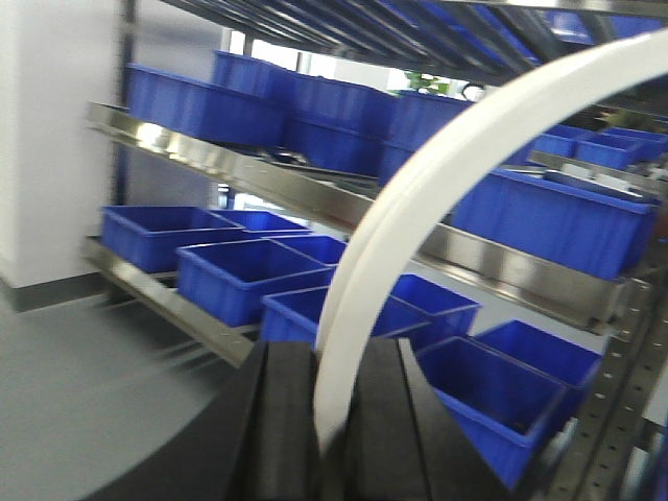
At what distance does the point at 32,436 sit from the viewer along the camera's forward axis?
1.57 meters

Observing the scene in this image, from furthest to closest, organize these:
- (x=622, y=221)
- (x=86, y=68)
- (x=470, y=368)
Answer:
(x=86, y=68)
(x=470, y=368)
(x=622, y=221)

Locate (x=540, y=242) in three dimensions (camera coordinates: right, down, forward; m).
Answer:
(0.448, 0.033, 1.053)

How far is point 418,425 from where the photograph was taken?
0.08 meters

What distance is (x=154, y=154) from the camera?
1725 millimetres

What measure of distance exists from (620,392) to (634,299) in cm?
17.5

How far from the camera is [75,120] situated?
2000 mm

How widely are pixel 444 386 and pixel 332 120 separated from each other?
3.281 feet

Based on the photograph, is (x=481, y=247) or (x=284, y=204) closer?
(x=481, y=247)

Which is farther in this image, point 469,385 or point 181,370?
point 181,370

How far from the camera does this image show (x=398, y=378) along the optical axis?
97mm

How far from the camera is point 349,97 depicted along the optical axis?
184.0 centimetres

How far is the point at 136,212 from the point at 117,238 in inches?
6.52

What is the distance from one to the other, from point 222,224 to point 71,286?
2.285ft

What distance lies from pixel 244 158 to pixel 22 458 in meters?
1.07

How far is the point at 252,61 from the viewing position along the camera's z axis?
1.80m

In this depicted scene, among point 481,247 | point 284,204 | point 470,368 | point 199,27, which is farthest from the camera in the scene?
point 199,27

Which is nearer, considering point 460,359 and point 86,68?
point 460,359

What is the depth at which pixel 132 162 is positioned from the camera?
223.5cm

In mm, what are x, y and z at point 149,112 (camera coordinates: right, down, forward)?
(-563, -381, 1728)

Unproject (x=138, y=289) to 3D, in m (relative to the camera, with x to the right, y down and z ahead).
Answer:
(-0.663, 0.231, 1.903)

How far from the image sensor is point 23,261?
2.07 m

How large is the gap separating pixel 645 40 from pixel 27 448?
1.83 metres
